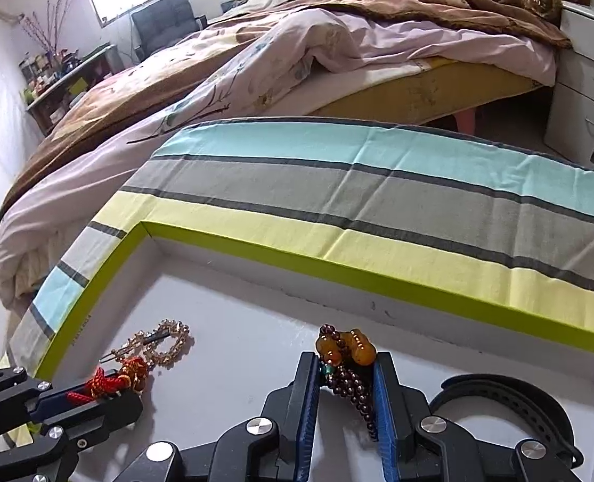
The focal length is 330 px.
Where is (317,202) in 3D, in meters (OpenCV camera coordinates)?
(0.013, -0.024, 0.208)

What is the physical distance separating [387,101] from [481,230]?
627mm

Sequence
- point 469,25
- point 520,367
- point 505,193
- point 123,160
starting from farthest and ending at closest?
point 469,25
point 123,160
point 505,193
point 520,367

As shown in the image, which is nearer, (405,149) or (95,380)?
(95,380)

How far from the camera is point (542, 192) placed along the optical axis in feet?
0.537

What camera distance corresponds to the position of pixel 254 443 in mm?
68

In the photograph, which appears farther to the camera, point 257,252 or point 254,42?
point 254,42

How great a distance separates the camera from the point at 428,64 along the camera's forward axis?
66.6 cm

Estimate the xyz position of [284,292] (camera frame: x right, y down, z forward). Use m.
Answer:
(-0.006, 0.026, 0.163)

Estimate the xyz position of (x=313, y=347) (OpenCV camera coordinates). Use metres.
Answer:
(0.007, 0.047, 0.141)

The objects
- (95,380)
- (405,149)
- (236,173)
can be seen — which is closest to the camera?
(95,380)

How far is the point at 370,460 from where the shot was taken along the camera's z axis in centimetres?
10.2

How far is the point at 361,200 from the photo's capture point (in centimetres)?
19.9

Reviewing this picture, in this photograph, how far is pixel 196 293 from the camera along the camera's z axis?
0.184 meters

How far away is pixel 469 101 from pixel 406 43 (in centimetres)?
25.7

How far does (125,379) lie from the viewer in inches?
5.53

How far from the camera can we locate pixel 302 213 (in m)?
0.206

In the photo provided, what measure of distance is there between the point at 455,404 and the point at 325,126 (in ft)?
0.750

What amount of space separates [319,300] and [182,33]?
259.7cm

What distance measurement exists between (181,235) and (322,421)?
127mm

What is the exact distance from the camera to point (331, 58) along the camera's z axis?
64.0cm

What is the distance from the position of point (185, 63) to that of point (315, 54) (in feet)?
2.002

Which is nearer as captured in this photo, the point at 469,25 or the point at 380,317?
the point at 380,317
